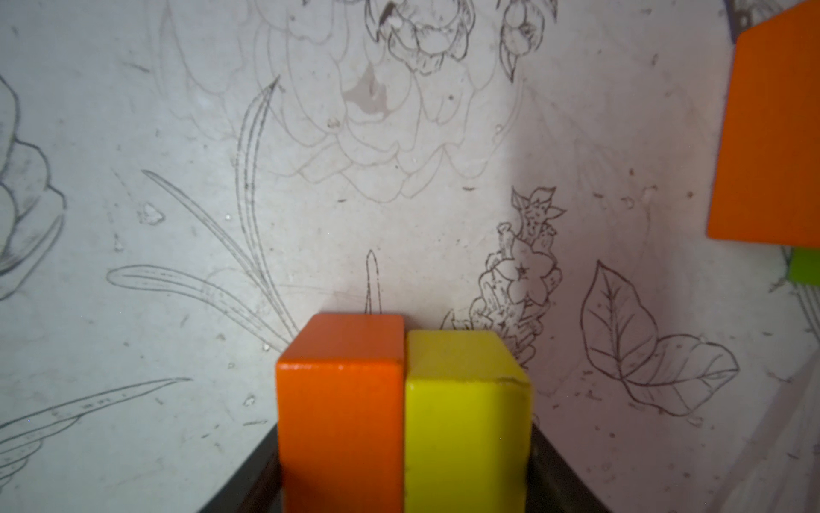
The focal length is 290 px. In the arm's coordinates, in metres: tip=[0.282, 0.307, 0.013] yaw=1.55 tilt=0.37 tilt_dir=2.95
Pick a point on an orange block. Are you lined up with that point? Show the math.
Orange block: pixel (342, 413)
Where the gripper would land: (404, 416)
Error right in the picture ≈ -0.016 m
Error up in the picture ≈ 0.018 m
Picture right, in the arm's axes = (cos(yaw), sin(yaw)) = (cos(1.55), sin(1.55)) = (0.021, 1.000)
Picture up, in the arm's axes = (-sin(yaw), cos(yaw)) = (-1.000, 0.021)
Move = error right * picture right + error up * picture up = -0.016 * (0.021, 1.000) + 0.018 * (-1.000, 0.021) = (-0.018, -0.016) m
Goal = tip + move = (0.282, 0.307) + (-0.018, -0.016) = (0.264, 0.291) m
Distance to move = sqrt((-0.018)^2 + (-0.016)^2) = 0.024 m
Lined up (within 0.02 m)? 0.024 >= 0.02, so no
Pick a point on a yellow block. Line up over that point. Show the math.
Yellow block: pixel (466, 422)
Where the gripper would land: (404, 416)
Error right in the picture ≈ 0.013 m
Error up in the picture ≈ 0.015 m, ignoring height (the point only appears below the landing spot because of the viewpoint)
Picture right, in the arm's axes = (cos(yaw), sin(yaw)) = (cos(1.55), sin(1.55)) = (0.021, 1.000)
Picture up, in the arm's axes = (-sin(yaw), cos(yaw)) = (-1.000, 0.021)
Move = error right * picture right + error up * picture up = 0.013 * (0.021, 1.000) + 0.015 * (-1.000, 0.021) = (-0.015, 0.013) m
Goal = tip + move = (0.282, 0.307) + (-0.015, 0.013) = (0.267, 0.320) m
Distance to move = sqrt((-0.015)^2 + 0.013^2) = 0.01985 m
Lined up before the move (within 0.02 m)? 0.01985 < 0.02, so yes
